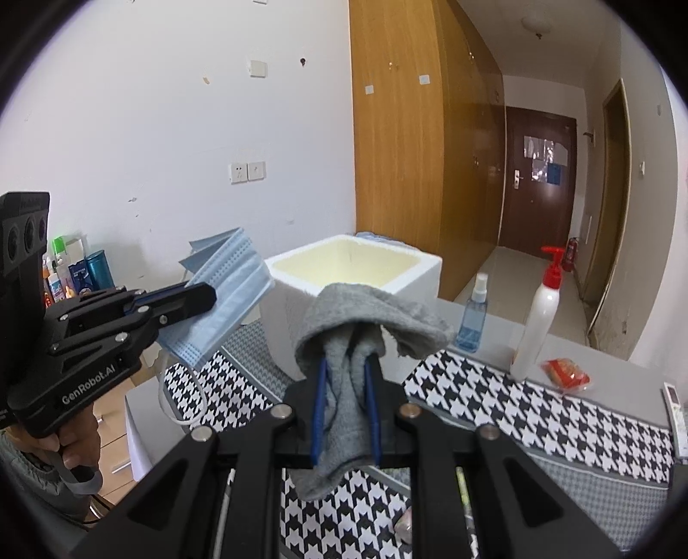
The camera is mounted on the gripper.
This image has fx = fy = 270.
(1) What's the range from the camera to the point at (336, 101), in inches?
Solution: About 49 in.
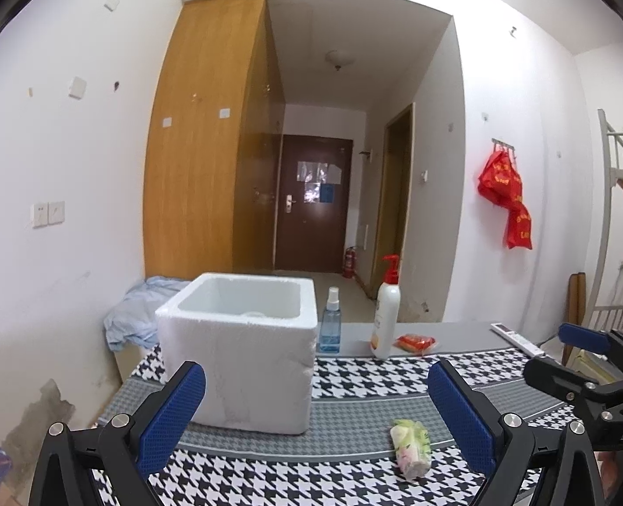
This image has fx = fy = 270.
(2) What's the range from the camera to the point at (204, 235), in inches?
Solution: About 57 in.
